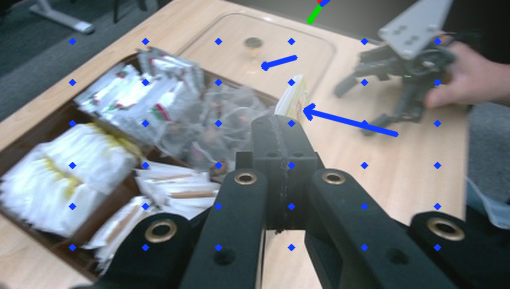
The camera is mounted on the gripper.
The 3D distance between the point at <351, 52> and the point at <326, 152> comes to 24.2 cm.
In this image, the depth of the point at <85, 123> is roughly 33.5 cm.
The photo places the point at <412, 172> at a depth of 34.0 cm.
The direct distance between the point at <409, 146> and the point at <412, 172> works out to 4.4 cm.
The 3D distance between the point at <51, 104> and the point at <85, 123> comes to 11.6 cm.
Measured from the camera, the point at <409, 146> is 36.4 cm away.
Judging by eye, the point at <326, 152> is 35.4 cm from the camera.
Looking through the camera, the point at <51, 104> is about 39.6 cm away.
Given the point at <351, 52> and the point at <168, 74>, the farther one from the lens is the point at <351, 52>.
